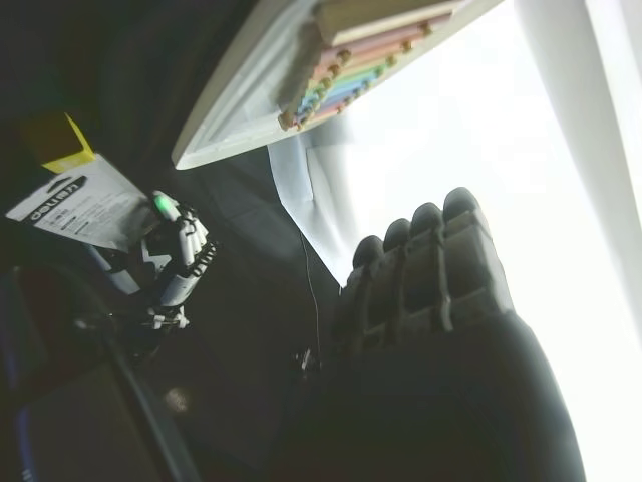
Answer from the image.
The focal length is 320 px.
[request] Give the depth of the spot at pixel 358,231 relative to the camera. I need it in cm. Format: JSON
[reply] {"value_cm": 65.3}
